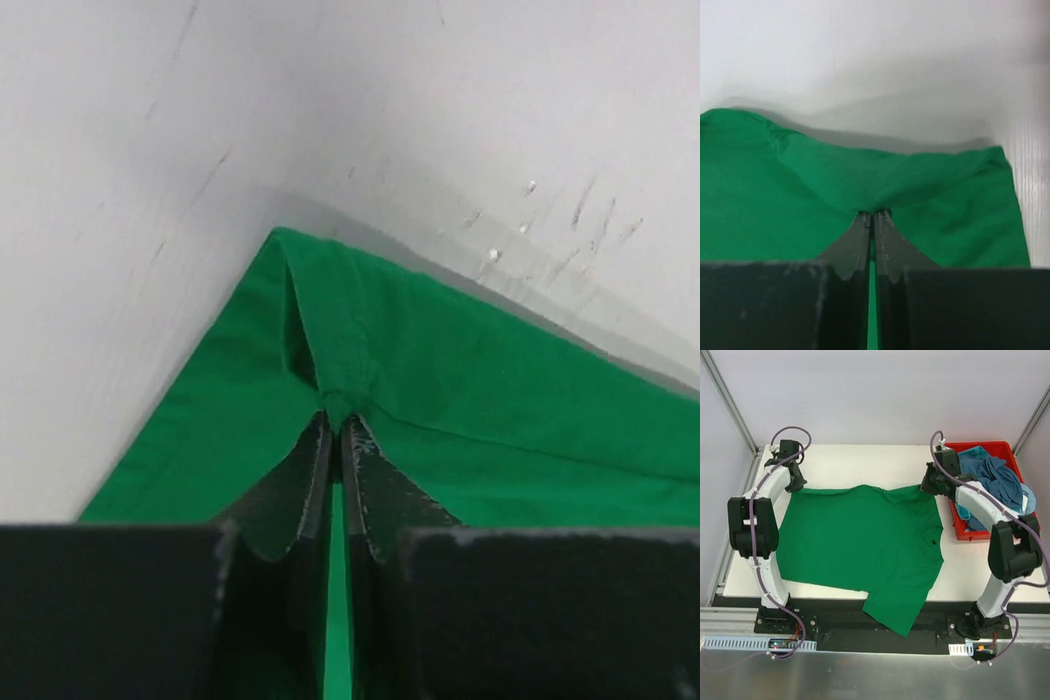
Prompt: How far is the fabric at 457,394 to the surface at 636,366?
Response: 7.0cm

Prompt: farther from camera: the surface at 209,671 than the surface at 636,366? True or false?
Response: false

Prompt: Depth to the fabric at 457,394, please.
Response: 21.6cm

